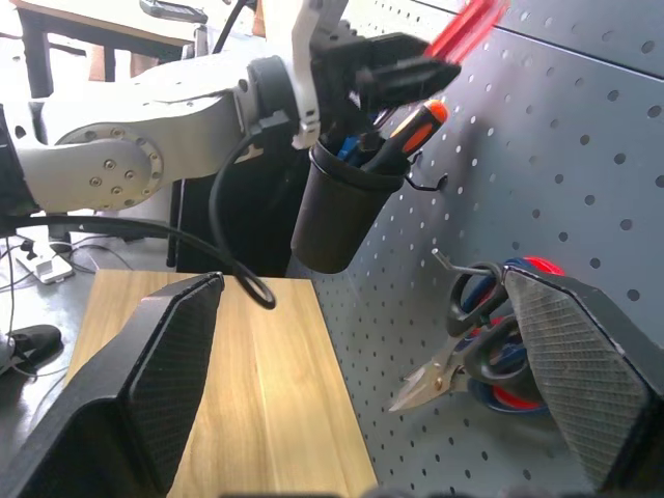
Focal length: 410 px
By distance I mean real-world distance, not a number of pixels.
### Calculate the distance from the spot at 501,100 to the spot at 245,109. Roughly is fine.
approximately 19 centimetres

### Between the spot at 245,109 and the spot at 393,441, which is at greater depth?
the spot at 393,441

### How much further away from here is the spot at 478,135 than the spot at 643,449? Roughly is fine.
approximately 26 centimetres

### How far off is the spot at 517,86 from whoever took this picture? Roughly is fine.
approximately 29 centimetres

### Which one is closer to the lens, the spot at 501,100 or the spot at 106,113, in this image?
the spot at 106,113

